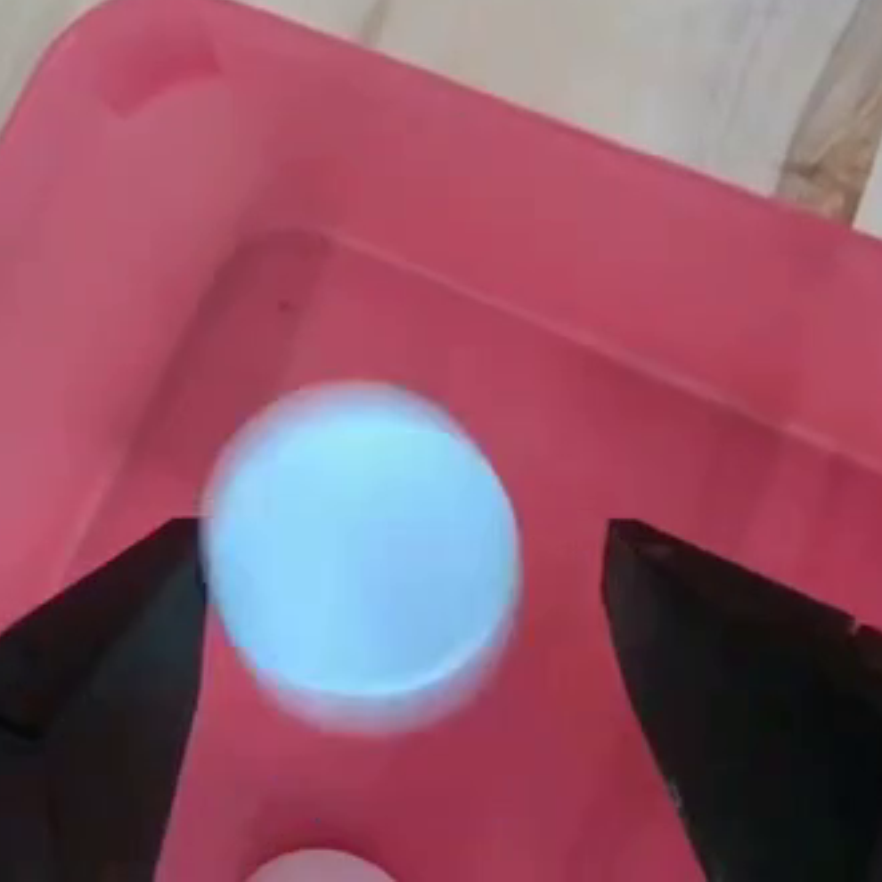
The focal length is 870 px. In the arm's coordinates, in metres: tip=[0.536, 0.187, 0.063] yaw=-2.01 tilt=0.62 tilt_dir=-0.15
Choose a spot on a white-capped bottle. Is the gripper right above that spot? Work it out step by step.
White-capped bottle: at (359, 557)
Where the gripper would land: (419, 549)
Error right in the image ≈ -0.006 m
Error up in the image ≈ -0.002 m
Image right, in the arm's axes = (cos(yaw), sin(yaw)) = (cos(-2.01), sin(-2.01)) = (-0.425, -0.905)
Image up, in the arm's axes = (-sin(yaw), cos(yaw)) = (0.905, -0.425)
Move = error right * image right + error up * image up = -0.006 * (-0.425, -0.905) + (-0.002) * (0.905, -0.425) = (0.001, 0.006) m
Goal = tip + move = (0.536, 0.187) + (0.001, 0.006) = (0.537, 0.193) m
Distance to move = sqrt(0.001^2 + 0.006^2) = 0.006 m
Lined up (within 0.02 m)? 0.006 < 0.02, so yes
